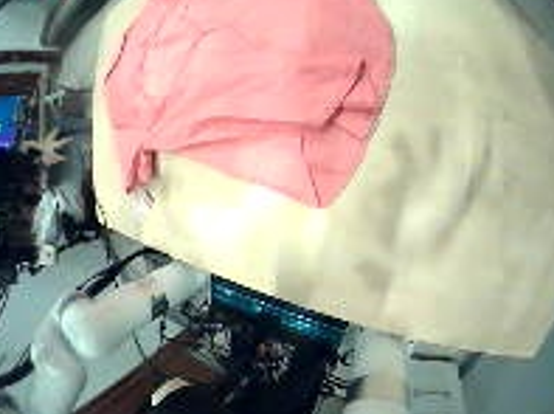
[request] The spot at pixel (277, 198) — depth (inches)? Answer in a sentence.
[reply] The camera is 13.1 inches from the spot at pixel (277, 198).
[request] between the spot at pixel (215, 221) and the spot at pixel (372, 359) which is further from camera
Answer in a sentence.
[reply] The spot at pixel (215, 221) is farther.
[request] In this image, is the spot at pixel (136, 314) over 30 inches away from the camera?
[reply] No
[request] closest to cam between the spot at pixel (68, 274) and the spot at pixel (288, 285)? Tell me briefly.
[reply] Going with the spot at pixel (288, 285).
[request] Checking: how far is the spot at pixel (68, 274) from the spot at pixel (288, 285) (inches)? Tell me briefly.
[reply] Best guess: 93.0 inches.
